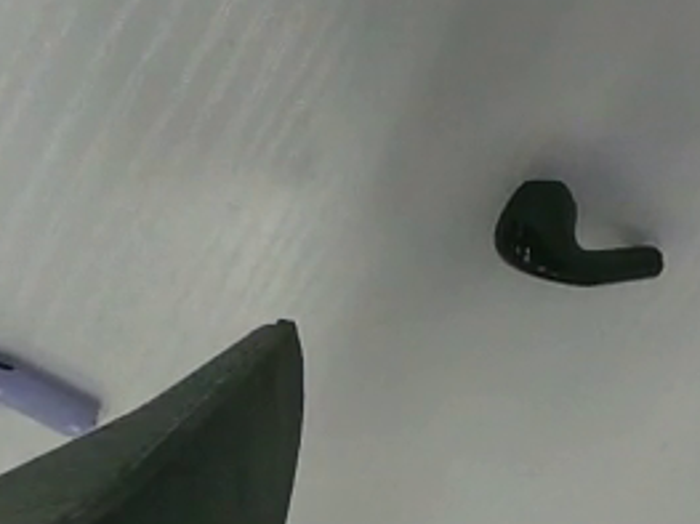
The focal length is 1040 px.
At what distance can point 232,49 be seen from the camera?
0.16 m

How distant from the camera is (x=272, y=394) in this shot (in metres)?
0.13

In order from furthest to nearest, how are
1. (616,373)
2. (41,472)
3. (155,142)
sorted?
(616,373) → (155,142) → (41,472)

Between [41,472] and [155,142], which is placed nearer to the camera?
[41,472]

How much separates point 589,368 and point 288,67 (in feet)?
0.27

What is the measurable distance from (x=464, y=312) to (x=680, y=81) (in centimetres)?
5.7

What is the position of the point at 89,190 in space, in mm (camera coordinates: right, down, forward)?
(-41, -12, 175)

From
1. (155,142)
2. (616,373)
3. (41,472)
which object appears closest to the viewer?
(41,472)

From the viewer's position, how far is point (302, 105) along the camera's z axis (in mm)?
169

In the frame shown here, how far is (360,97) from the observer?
6.62 inches

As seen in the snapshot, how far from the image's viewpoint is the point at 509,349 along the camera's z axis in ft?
0.64

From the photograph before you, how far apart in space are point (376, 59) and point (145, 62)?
3.5cm

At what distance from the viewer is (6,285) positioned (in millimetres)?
184

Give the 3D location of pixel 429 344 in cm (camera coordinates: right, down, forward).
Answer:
(1.5, 1.5, 19.3)

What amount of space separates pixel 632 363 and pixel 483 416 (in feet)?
0.10

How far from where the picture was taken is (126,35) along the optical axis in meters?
0.16

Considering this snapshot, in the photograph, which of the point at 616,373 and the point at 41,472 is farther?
the point at 616,373

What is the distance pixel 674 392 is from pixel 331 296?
2.80 inches

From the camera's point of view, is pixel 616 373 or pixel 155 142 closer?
pixel 155 142

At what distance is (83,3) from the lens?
160 millimetres

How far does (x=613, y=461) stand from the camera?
0.21 metres

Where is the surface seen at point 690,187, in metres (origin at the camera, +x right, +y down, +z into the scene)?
(0.060, -0.013, 0.177)

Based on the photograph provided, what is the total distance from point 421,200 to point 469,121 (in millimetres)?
16
